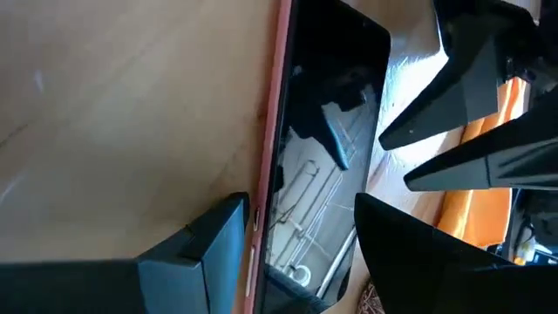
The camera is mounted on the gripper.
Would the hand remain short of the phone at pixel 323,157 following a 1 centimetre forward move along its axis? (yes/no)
yes

